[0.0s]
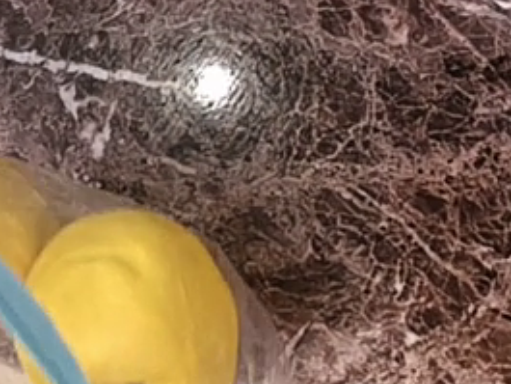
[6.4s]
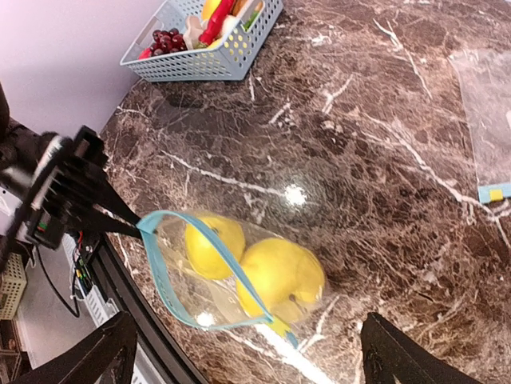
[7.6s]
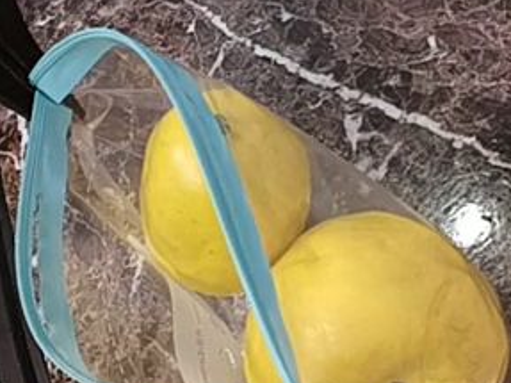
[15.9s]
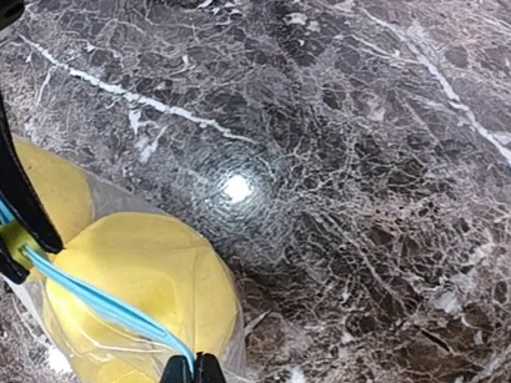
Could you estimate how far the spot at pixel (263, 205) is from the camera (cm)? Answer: 23.2 cm
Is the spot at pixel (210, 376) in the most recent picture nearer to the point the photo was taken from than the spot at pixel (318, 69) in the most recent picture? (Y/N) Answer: Y
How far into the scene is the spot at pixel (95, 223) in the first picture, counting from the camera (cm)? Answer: 21.3 cm
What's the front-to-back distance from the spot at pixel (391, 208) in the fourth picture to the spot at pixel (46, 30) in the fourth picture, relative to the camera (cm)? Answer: 12.9 cm
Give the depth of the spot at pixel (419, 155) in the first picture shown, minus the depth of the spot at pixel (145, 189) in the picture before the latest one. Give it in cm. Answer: 7.4 cm
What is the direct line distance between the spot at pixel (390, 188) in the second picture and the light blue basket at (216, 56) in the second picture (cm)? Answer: 28.6 cm
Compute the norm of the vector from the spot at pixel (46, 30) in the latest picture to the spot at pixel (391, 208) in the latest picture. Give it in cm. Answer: 33.2 cm
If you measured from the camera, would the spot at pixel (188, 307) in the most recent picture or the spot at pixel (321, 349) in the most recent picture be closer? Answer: the spot at pixel (188, 307) in the most recent picture
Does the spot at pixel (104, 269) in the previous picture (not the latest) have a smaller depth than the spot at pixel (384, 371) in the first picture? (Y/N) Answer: N
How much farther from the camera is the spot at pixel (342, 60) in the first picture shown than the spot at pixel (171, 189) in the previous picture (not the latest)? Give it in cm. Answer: 10.0 cm
